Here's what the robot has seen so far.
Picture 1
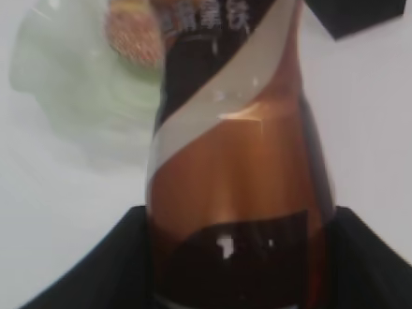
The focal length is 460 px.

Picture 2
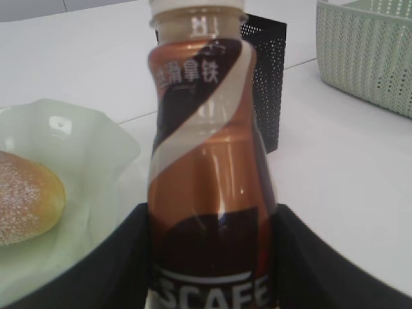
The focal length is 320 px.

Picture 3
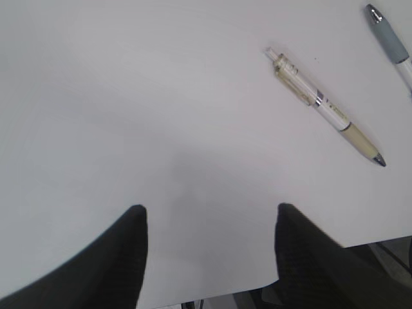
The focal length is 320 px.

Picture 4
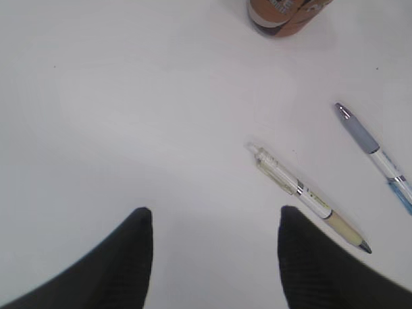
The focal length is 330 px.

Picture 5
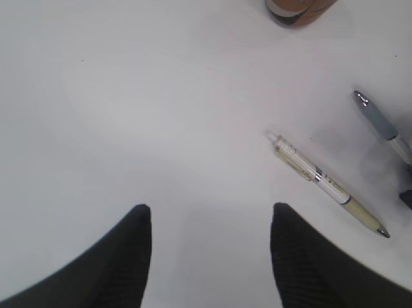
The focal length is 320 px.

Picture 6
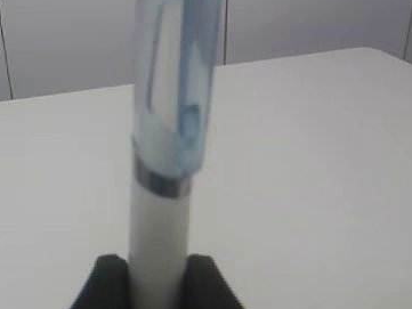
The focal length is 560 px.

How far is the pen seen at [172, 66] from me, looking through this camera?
0.089 m
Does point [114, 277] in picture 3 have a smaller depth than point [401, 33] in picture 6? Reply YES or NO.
YES
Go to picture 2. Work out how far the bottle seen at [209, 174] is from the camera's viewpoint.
0.094 m
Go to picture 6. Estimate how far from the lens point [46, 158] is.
0.631 m
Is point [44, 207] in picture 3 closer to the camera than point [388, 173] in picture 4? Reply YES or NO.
YES
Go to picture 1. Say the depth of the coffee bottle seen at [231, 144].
0.097 m
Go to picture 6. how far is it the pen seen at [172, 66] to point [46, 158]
0.571 m
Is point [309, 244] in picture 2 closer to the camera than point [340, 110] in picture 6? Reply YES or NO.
YES
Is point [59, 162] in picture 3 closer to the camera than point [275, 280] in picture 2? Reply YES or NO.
NO
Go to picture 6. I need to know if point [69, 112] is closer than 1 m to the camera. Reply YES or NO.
YES
